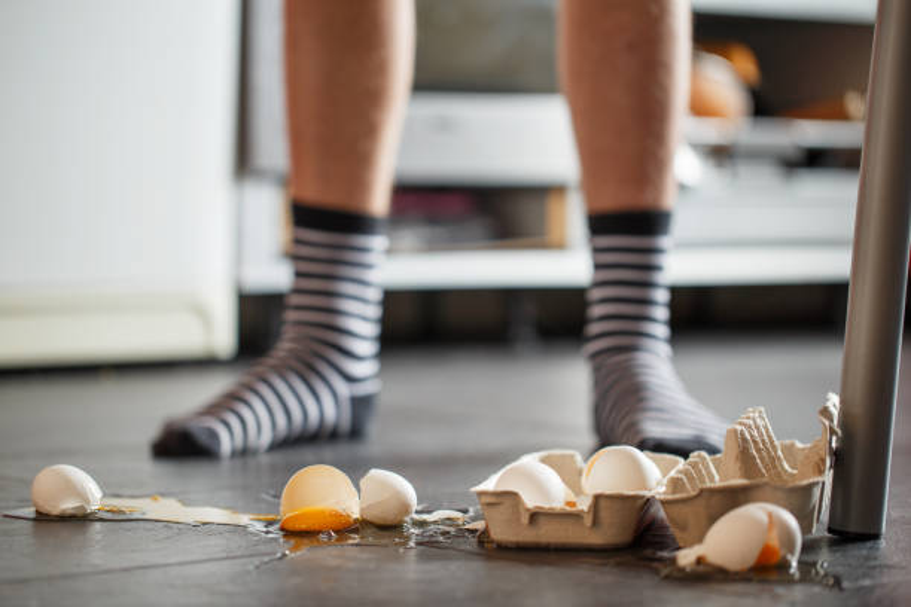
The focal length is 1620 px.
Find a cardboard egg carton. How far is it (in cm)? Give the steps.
Location: (566, 519)
Edge pixels: (484, 518), (682, 461)
Span in pixels = √((682 − 484)² + (518 − 461)²) = 206 px
True span ≈ 12.3 cm
Distance = focal length × true span / span in pixels = 1620 × 12.3 / 206 = 96.7 cm
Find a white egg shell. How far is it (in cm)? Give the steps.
Location: (746, 537)
Edge pixels: (678, 557), (798, 524)
Span in pixels = √((798 − 678)² + (557 − 524)²) = 124 px
True span ≈ 6.9 cm
Distance = focal length × true span / span in pixels = 1620 × 6.9 / 124 = 90.1 cm
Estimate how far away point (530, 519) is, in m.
0.961
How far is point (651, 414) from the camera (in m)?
1.220
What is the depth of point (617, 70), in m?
1.337
